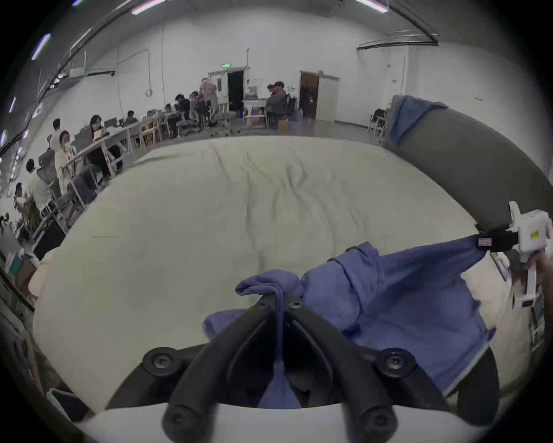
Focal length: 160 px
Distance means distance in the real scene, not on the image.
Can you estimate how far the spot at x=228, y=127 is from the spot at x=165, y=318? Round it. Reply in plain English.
About 4.1 metres, straight-line.

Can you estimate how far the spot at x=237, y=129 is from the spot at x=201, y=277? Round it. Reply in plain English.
About 4.1 metres, straight-line.

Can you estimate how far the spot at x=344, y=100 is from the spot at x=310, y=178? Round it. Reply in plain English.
About 7.5 metres, straight-line.

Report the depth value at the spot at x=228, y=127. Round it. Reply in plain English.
That's 3.4 metres.

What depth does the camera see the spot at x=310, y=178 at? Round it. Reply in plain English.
0.6 metres.

